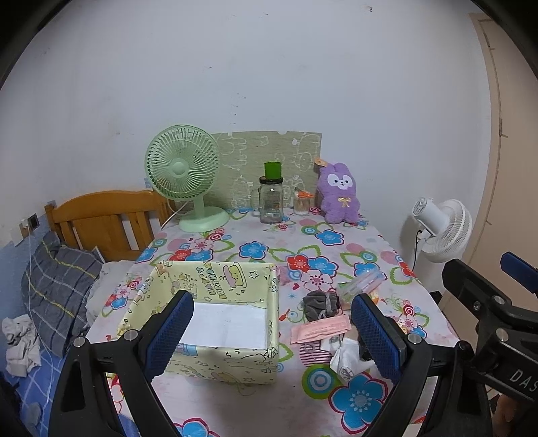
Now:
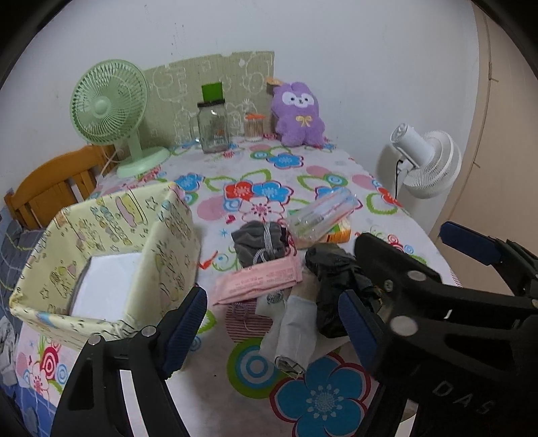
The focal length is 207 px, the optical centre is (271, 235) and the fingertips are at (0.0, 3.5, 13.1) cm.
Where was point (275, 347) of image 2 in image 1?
[338, 365]
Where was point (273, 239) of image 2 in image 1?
[332, 304]
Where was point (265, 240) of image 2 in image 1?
[326, 304]
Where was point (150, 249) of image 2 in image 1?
[277, 310]
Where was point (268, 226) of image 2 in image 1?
[329, 295]
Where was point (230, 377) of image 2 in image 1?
[303, 387]
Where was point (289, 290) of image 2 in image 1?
[342, 334]
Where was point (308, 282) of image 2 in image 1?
[353, 330]
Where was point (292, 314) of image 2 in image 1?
[346, 347]
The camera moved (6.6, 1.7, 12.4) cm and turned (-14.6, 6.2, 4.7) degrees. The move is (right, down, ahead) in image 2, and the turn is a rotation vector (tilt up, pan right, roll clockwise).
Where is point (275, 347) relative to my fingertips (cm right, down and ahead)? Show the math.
Match in image 1: (338, 365)
Lens distortion: too large to triangulate
Depth ≈ 12.3 cm
Right of the camera ≈ 0.3 cm
Down from the camera ≈ 7.4 cm
From the fingertips = (right, down, depth) - fingertips = (0.3, 7.4, 12.3) - (0.0, 3.5, 13.1) = (0.3, 3.9, -0.8) cm
Would closing now pinch that exact spot? no
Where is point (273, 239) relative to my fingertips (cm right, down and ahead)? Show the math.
Match in image 1: (332, 304)
Lens distortion: too large to triangulate
Depth ≈ 21.7 cm
Right of the camera = (x - centre x) × depth / focal length = (273 - 271) × 21.7 / 207 = 0.2 cm
Down from the camera = (y - centre y) × depth / focal length = (239 - 235) × 21.7 / 207 = 0.4 cm
From the fingertips = (right, down, depth) - fingertips = (0.2, 0.4, 21.7) - (0.0, 3.5, 13.1) = (0.2, -3.1, 8.6) cm
Would closing now pinch that exact spot? no
